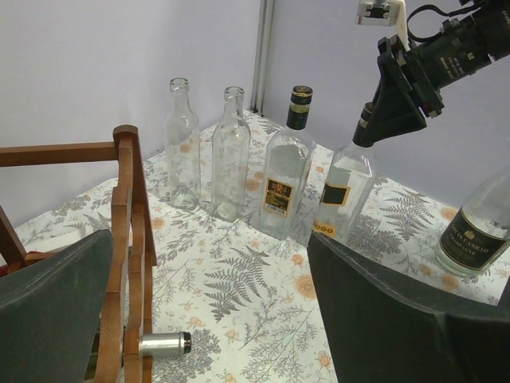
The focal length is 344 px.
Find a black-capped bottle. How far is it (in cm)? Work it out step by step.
Position in the image: (285, 170)
Edge pixels: (266, 155), (310, 167)
Size in the image = sqrt((310 - 266)**2 + (167 - 155)**2) = 46 px
Real size ~ 7.2 cm
Distance from the camera = focal length * real size / size in the image = 344 * 7.2 / 46 = 53.8 cm
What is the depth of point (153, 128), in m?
0.797
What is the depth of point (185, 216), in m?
0.680
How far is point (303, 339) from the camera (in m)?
0.500
